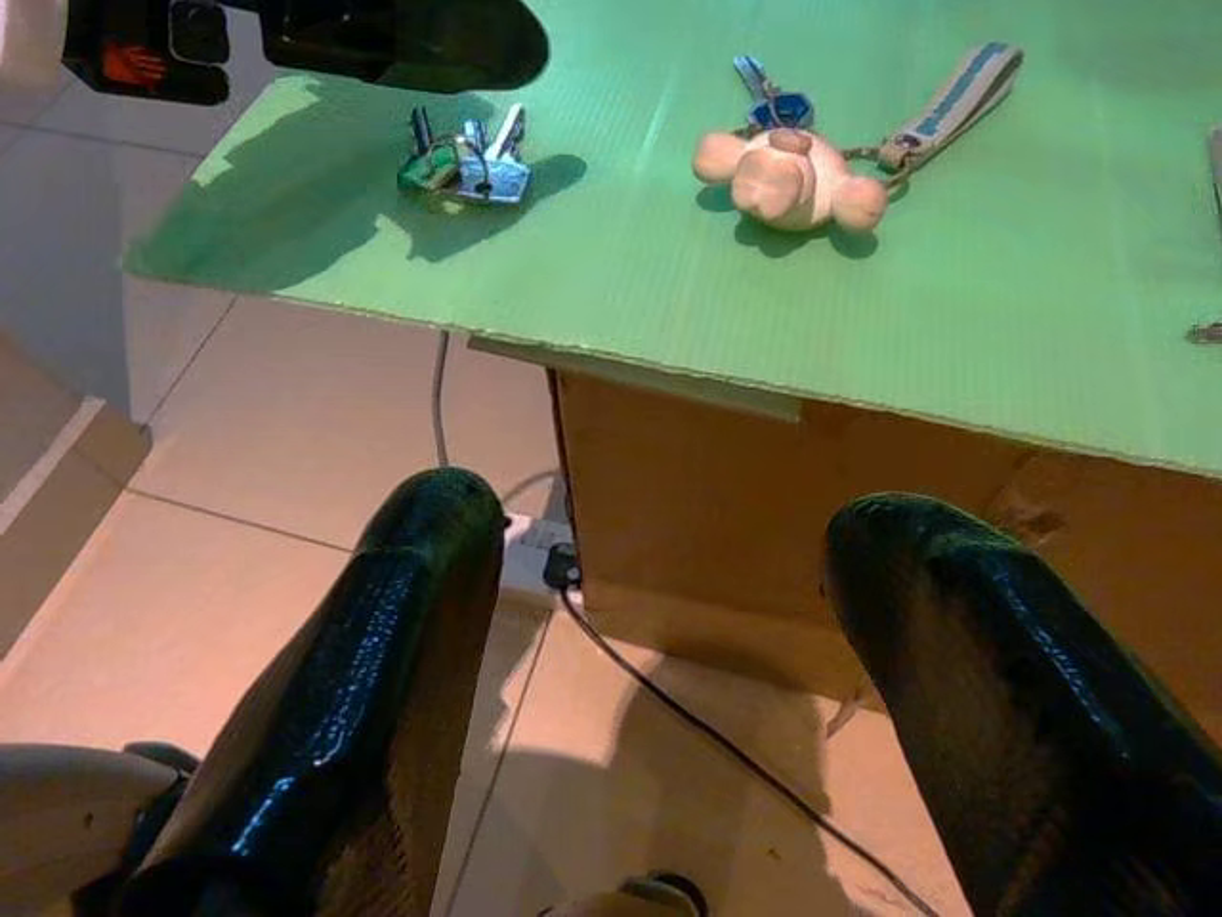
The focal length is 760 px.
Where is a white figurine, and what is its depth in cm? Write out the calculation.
Position in the image: (787, 176)
Edges: (697, 177), (880, 181)
Size in the image = √((880 − 697)² + (181 − 177)²) = 183 px
Real size ≈ 5.4 cm
Distance = focal length × real size / size in the image = 760 × 5.4 / 183 = 22.4 cm
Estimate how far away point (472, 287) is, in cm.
22.2
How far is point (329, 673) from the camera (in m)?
0.059
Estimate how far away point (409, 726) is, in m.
0.062
